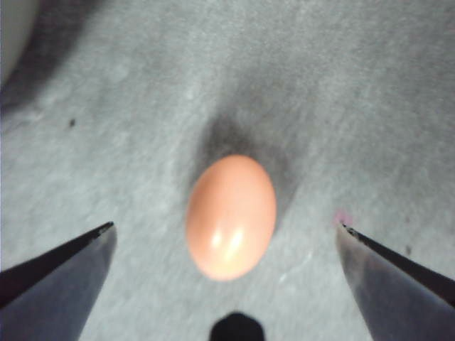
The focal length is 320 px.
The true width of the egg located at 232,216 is 43 millimetres.
